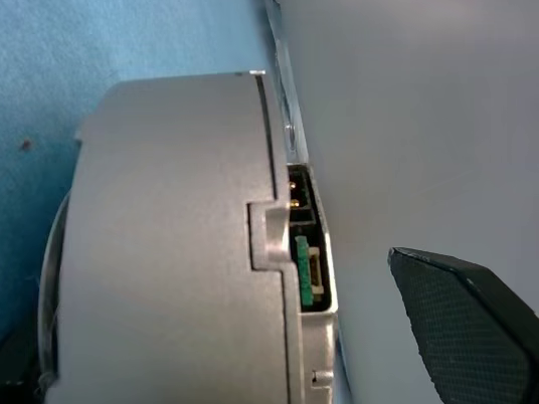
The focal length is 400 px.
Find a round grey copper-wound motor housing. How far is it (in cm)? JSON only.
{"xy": [189, 351], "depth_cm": 5.6}
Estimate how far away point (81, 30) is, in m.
0.106
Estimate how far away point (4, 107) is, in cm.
8.2
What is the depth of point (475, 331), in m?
0.070
